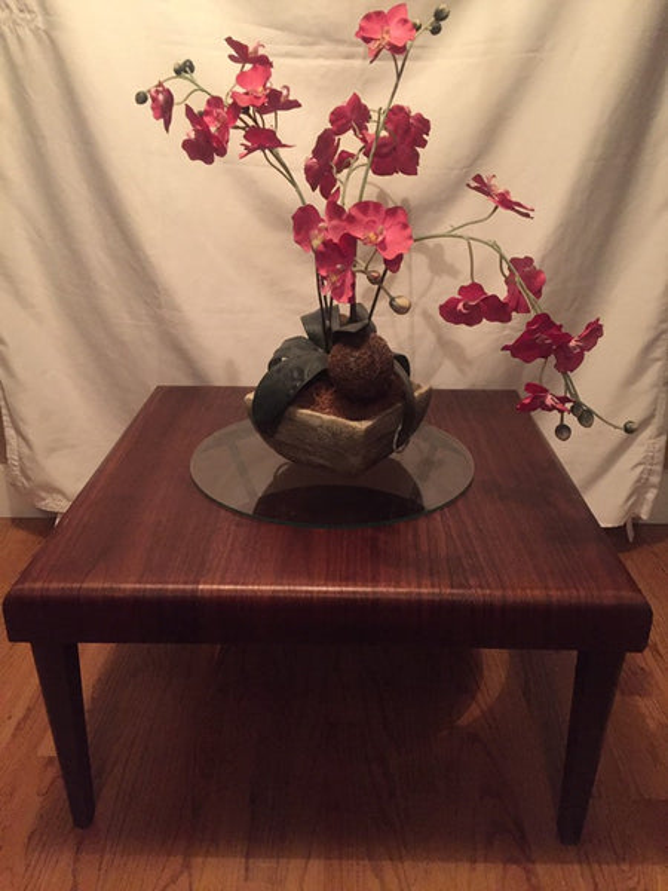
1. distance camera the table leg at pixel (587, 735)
1.56 m.
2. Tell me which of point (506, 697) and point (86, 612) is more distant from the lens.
Point (506, 697) lies farther out.
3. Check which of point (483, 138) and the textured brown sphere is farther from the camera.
Point (483, 138).
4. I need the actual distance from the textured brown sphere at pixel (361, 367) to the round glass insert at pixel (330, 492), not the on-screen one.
Best guess: 0.20 m.
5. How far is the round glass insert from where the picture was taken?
The depth is 1.66 m.
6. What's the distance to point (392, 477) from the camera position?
Its depth is about 1.71 m.
